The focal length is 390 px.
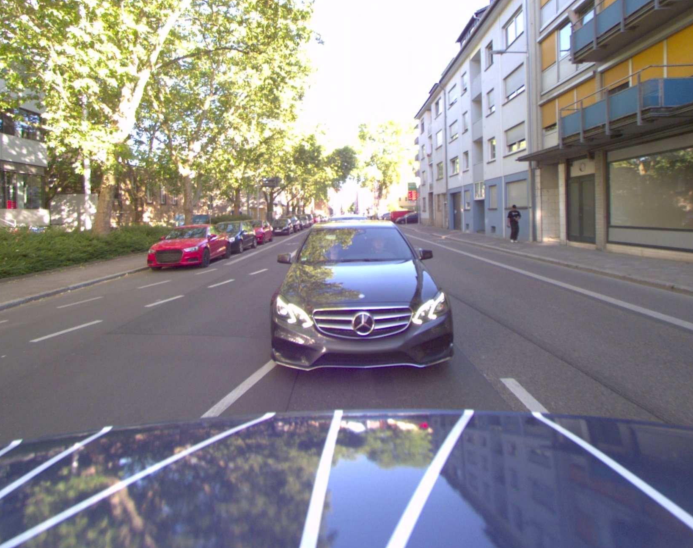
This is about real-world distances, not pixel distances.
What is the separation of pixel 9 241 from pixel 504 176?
21.2m

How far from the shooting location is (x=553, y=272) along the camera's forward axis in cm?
1099

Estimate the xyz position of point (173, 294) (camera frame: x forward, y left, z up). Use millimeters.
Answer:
(8864, 3947, -423)

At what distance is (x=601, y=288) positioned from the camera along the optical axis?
8.60 metres

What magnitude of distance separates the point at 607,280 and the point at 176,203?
54472 millimetres

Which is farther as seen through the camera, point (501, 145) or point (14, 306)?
point (501, 145)

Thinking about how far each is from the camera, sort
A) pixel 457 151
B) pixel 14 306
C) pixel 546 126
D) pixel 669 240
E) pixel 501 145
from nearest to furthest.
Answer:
pixel 14 306 → pixel 669 240 → pixel 546 126 → pixel 501 145 → pixel 457 151

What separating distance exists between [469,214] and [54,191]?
115 feet

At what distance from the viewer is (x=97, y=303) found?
8.25m

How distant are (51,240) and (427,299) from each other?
13942mm

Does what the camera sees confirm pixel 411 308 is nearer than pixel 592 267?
Yes

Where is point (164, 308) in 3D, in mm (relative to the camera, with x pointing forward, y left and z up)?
(7588, 3530, -627)

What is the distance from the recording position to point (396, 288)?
4078mm

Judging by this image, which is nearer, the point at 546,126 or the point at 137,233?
the point at 546,126

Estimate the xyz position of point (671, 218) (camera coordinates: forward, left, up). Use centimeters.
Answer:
(1283, -1078, 191)

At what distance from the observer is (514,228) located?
1787cm

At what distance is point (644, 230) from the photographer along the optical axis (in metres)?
11.4

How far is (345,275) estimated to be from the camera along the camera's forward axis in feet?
15.1

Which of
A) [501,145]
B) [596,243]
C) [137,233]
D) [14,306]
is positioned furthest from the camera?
[501,145]

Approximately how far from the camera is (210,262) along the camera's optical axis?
43.0ft

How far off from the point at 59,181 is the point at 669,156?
43910 millimetres

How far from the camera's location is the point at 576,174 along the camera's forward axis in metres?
14.3

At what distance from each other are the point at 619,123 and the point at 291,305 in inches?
424
